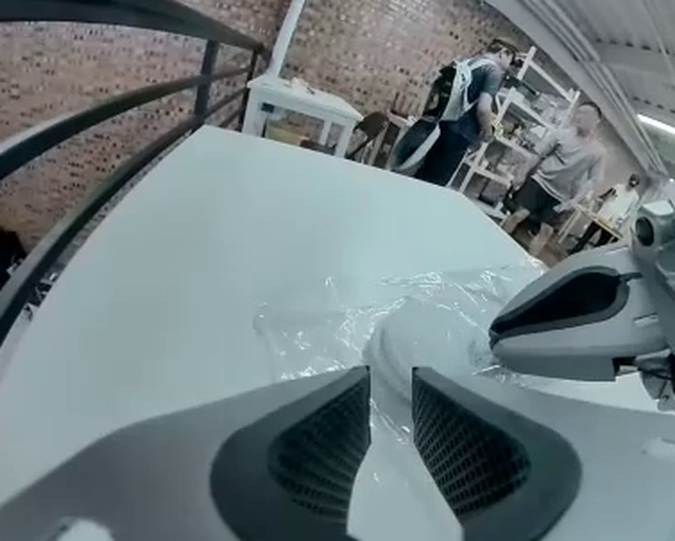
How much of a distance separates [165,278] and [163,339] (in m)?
0.053

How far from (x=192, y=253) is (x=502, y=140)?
305.2 cm

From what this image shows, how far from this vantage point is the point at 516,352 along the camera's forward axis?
0.128 m

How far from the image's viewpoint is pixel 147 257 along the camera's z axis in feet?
0.656

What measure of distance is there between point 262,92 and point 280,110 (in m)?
0.182

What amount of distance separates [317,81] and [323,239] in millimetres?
2642

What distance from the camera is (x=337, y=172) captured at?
0.456m

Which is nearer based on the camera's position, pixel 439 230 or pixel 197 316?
pixel 197 316

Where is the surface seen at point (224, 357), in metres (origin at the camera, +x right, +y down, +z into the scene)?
(-0.069, 0.053, 0.163)

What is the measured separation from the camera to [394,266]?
0.948 ft

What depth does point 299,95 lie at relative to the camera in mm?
1217

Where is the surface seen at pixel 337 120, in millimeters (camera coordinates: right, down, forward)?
(-22, -754, 1260)

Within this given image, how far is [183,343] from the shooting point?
0.162 meters

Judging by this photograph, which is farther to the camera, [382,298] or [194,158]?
[194,158]

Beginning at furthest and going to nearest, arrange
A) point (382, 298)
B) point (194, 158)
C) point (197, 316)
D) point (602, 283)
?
point (194, 158), point (382, 298), point (197, 316), point (602, 283)

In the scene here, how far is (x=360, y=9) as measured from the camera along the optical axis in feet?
6.003

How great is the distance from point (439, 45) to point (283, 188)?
294.9 cm

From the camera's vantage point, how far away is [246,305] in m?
0.199

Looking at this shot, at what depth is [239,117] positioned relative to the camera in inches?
88.18

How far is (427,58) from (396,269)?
2955 millimetres

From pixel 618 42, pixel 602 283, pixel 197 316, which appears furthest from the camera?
pixel 618 42

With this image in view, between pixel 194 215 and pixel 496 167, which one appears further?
pixel 496 167

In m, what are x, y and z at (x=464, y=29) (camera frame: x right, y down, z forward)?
(1.203, -2.489, 1.939)
